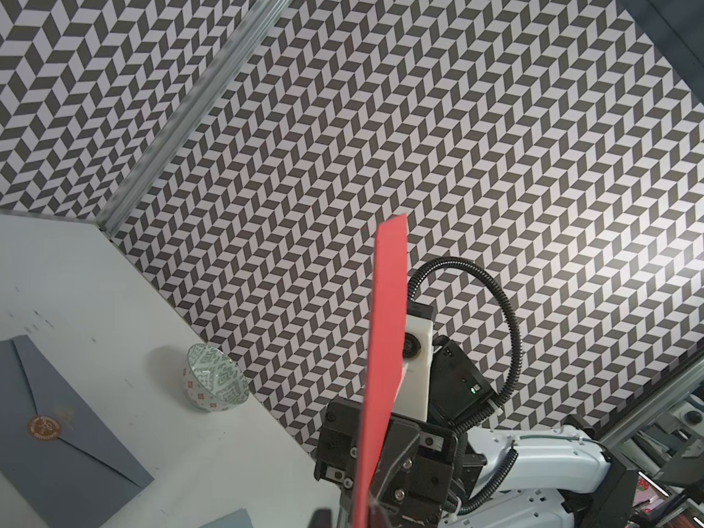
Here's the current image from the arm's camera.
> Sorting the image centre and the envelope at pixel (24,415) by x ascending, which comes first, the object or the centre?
the object
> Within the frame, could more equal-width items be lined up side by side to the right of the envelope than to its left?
yes
